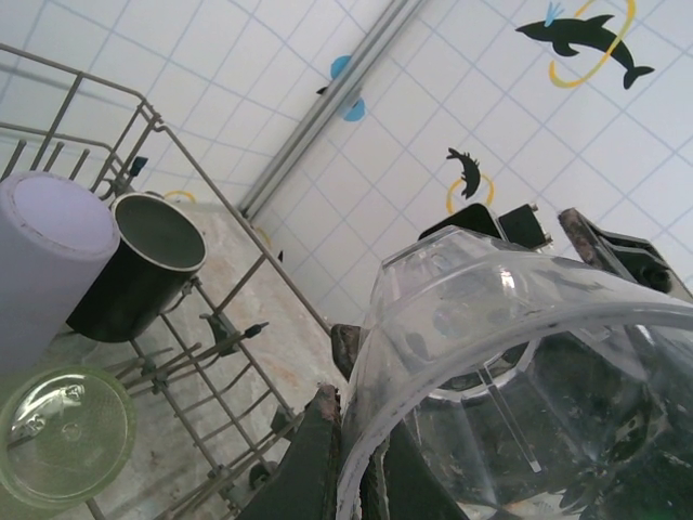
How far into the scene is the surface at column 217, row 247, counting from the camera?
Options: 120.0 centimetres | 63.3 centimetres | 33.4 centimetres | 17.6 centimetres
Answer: 63.3 centimetres
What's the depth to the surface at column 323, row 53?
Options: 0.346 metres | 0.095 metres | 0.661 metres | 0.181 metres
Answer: 0.661 metres
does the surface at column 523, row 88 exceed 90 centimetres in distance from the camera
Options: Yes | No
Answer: No
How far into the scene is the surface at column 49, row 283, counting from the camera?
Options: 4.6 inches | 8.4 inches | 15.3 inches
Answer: 8.4 inches
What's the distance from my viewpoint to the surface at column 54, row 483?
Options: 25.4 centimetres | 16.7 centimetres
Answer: 16.7 centimetres
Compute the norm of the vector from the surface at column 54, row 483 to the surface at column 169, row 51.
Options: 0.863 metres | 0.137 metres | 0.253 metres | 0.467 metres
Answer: 0.467 metres
